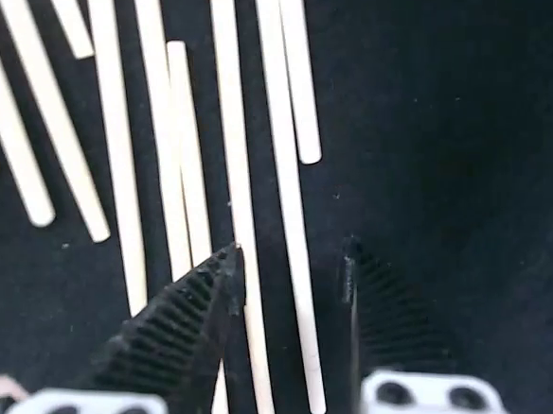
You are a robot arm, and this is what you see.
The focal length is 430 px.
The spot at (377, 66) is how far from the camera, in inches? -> I'd estimate 5.1 in.
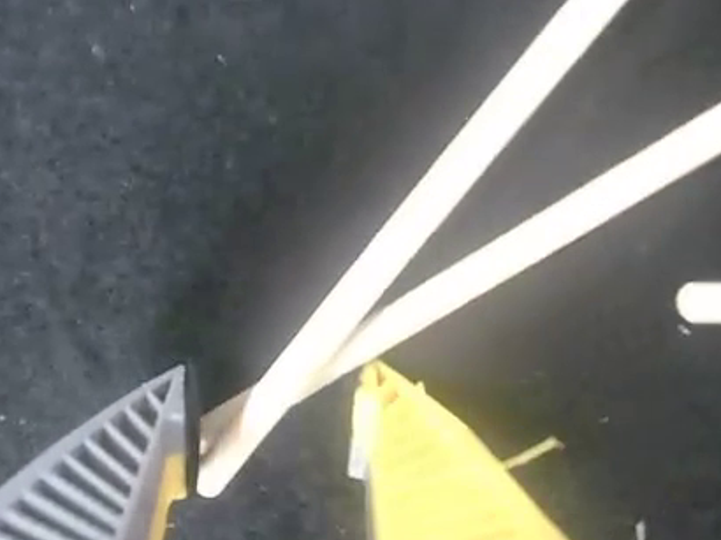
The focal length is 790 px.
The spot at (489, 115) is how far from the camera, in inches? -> I'd estimate 4.6 in.
